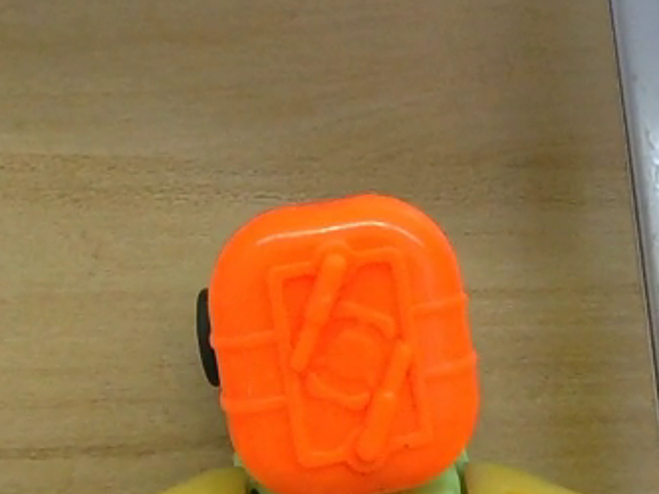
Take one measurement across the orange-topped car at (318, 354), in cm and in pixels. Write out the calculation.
Physical span ≈ 2.5 cm
Edges: (219, 378), (466, 319)
Span in the image = √((466 - 219)² + (378 - 319)²) = 254 px
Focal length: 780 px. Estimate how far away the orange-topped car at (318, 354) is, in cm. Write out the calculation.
Depth = focal length · physical span / span in the image = 780 · 2.5 / 254 = 7.7 cm
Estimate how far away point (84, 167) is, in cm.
12.0
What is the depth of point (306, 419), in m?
0.073
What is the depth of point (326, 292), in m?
0.073
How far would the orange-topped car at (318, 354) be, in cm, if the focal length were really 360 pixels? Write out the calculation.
Depth = focal length · physical span / span in the image = 360 · 2.5 / 254 = 3.5 cm
